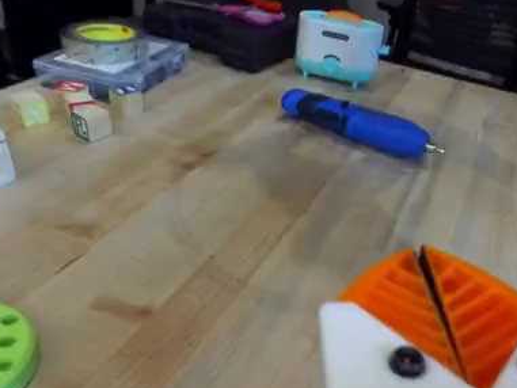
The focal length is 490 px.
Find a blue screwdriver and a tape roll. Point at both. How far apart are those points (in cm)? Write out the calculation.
Blue screwdriver: pixel (377, 129), depth ≈ 60.9 cm
Tape roll: pixel (101, 42), depth ≈ 65.2 cm
Offset in the image plane ≈ 37.9 cm
Depth offset = 65.2 - 60.9 = 4.3 cm
Straight-line distance = √(offset in the image plane² + depth offset²) = √(37.9² + 4.3²) = 38.1 cm
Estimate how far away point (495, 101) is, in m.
0.840
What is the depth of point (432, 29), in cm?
180.8
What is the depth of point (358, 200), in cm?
53.3
